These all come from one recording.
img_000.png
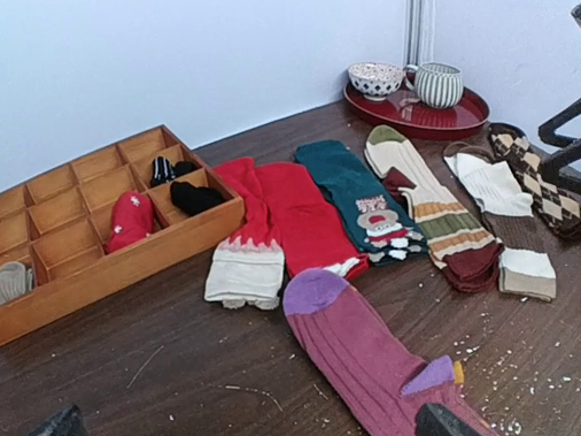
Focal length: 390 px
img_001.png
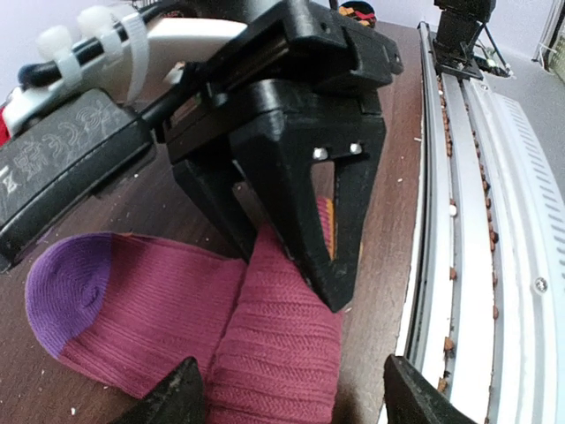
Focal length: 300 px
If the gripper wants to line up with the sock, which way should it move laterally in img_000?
Right

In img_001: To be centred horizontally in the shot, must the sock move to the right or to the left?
Right

